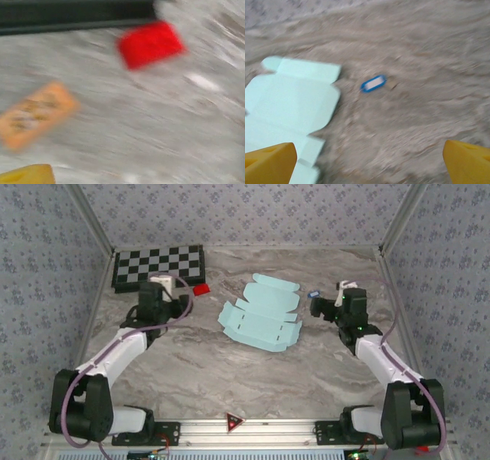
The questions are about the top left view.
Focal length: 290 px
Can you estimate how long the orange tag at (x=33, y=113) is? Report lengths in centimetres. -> 6.0
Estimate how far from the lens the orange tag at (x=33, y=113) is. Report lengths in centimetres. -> 22.4
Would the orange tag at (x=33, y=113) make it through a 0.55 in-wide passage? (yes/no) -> No.
